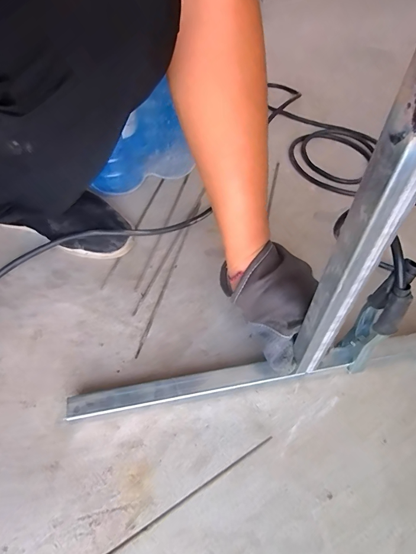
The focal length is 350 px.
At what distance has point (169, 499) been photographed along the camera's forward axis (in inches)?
13.59

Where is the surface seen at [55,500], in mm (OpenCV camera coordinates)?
(-149, 220, 346)

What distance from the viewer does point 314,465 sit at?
363mm

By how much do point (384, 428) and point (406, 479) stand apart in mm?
52

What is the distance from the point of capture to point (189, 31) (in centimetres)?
27.4

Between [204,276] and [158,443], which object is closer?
[158,443]

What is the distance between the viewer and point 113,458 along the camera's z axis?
1.207 feet

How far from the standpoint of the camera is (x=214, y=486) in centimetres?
35.2

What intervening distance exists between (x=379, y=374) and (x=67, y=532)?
1.234 ft

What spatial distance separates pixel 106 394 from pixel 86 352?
7.7 cm

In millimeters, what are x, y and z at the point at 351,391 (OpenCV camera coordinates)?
(173, 138, 412)

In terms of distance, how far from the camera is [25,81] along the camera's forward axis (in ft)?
0.762

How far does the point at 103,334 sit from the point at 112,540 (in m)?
0.221

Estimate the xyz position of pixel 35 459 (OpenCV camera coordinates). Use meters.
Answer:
(-0.179, 0.189, 0.368)

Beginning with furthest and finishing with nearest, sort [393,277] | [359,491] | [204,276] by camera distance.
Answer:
[204,276], [359,491], [393,277]

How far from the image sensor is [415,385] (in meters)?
0.414

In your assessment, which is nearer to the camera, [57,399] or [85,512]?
[85,512]

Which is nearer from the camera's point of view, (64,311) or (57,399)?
(57,399)

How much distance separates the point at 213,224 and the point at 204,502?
39.3 centimetres

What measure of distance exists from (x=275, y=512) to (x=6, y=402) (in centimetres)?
31.3

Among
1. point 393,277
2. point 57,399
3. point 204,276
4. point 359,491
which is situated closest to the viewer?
point 393,277

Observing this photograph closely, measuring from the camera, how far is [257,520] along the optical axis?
33.2 centimetres

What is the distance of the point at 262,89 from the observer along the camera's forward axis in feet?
1.042
